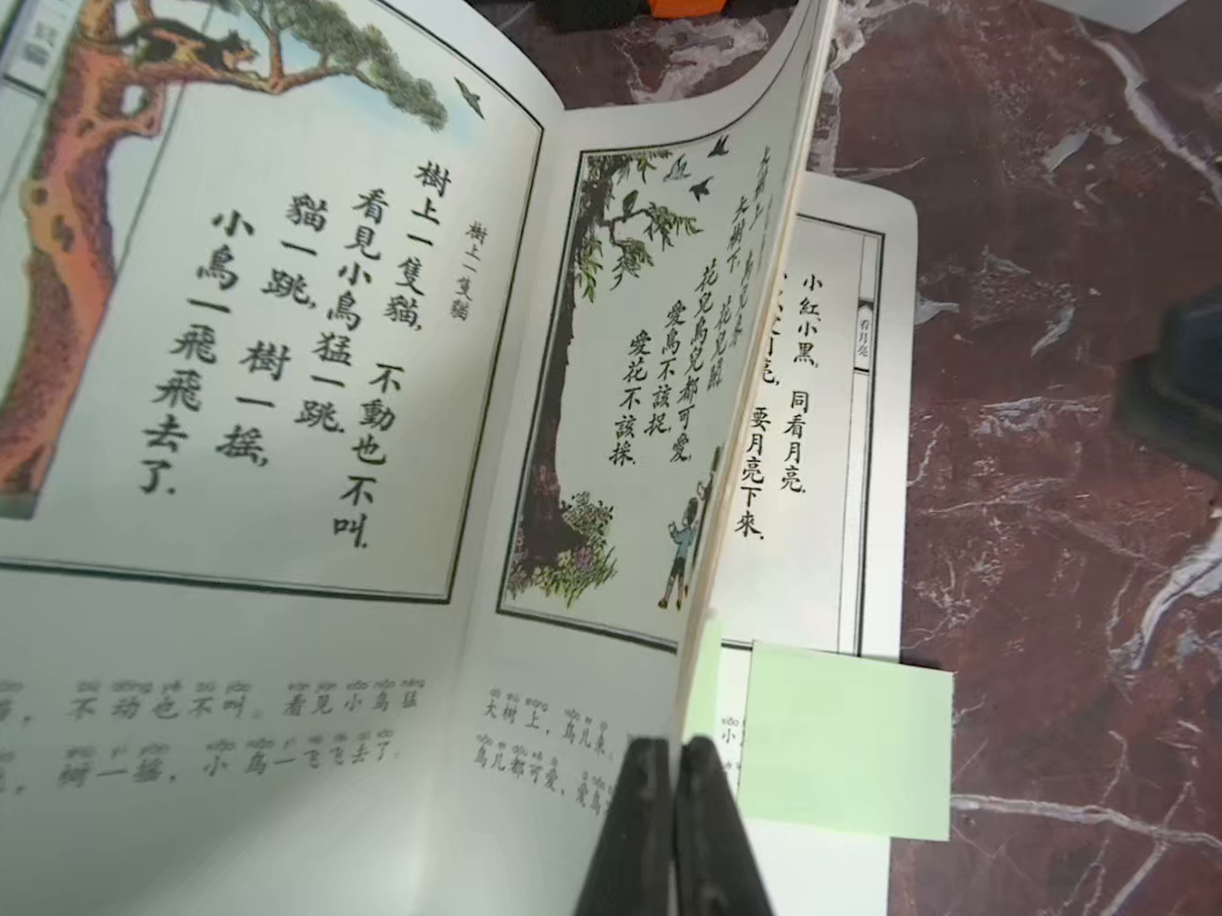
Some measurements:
Operator: Suppose the image were accidentally flipped horizontally. Would the book then show up to the left or right of the page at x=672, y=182?
a. left
b. right
Robot: b.
Operator: Someone told to hand over the right one of the pale green sticky note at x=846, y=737 and the book, as seen in this photo, gives the pale green sticky note. Was that wrong?
a. yes
b. no
Robot: b.
Operator: Should a rope on the pale green sticky note be pulled leftwards to centre it in the frame?
a. no
b. yes
Robot: b.
Operator: Suppose the wrist-camera picture is spun 180 degrees. Of the page or the pale green sticky note, which ends up closer to the image's bottom?
a. the pale green sticky note
b. the page
Robot: b.
